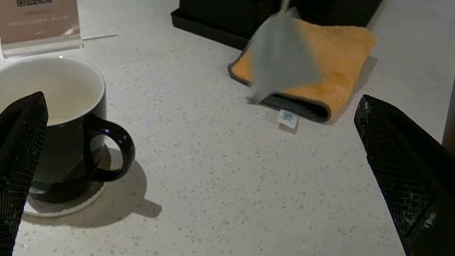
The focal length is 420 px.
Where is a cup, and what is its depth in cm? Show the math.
Location: (66, 78)
Edge pixels: (26, 61), (87, 190)
Span in the image = √((87 - 26)² + (190 - 61)²) = 143 px
Actual span ≈ 11.7 cm
Depth = focal length · actual span / span in the image = 420 · 11.7 / 143 = 34.4 cm
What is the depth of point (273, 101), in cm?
46.6
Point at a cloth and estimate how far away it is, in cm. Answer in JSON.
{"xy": [340, 43], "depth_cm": 51.0}
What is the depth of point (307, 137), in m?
0.431
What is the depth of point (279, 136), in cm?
42.9
